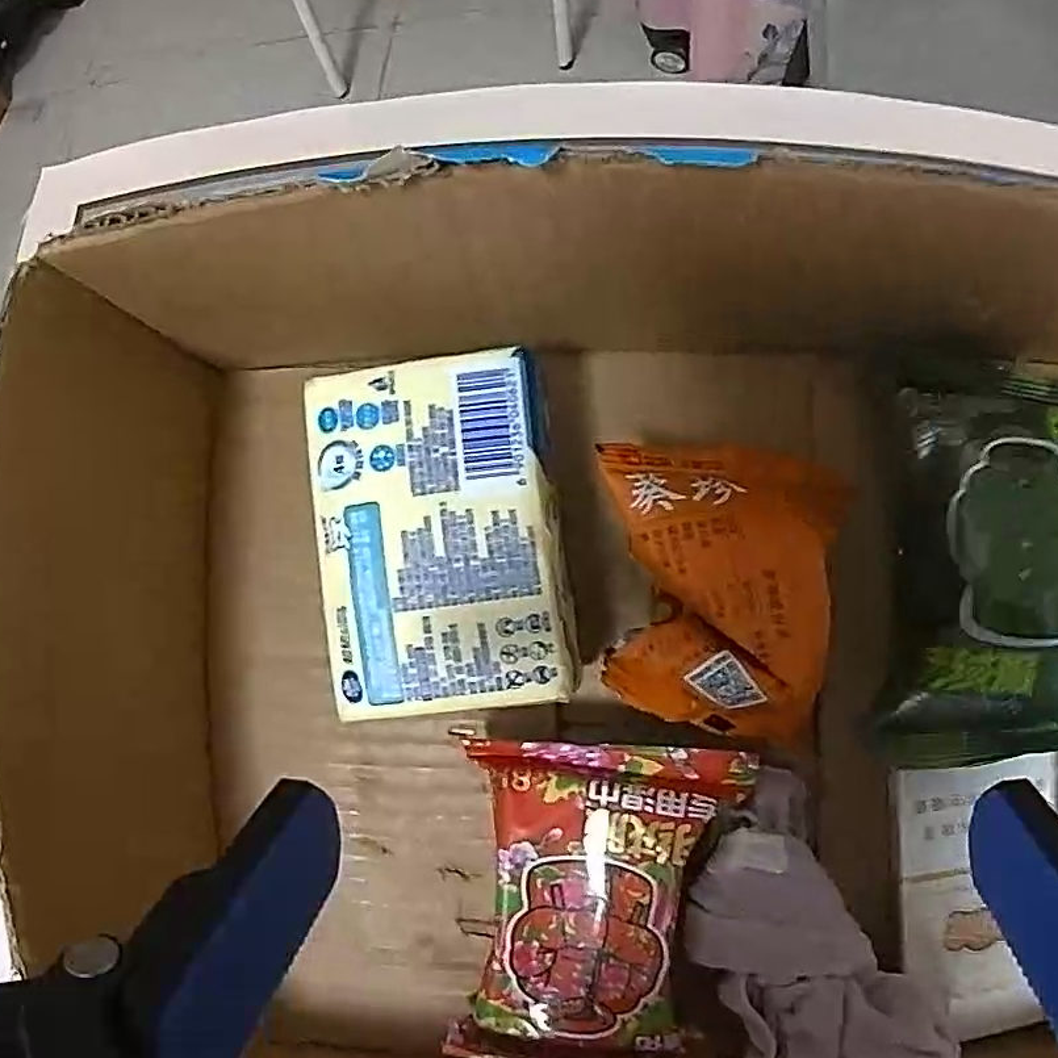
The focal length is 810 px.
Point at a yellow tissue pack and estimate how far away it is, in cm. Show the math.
Pixel: (442, 535)
Opposite edges: (410, 362), (459, 709)
Apparent span = sqrt((459 - 410)^2 + (709 - 362)^2) = 350 px
True span ≈ 9.1 cm
Depth = focal length * true span / apparent span = 810 * 9.1 / 350 = 21.1 cm
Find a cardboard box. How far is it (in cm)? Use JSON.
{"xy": [93, 581], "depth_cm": 18.2}
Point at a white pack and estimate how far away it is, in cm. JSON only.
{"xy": [954, 897], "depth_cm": 22.8}
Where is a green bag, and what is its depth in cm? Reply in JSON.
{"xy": [1007, 555], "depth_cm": 20.3}
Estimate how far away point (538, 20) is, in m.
1.01
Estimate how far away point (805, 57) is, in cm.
79.8
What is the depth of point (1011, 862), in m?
0.10
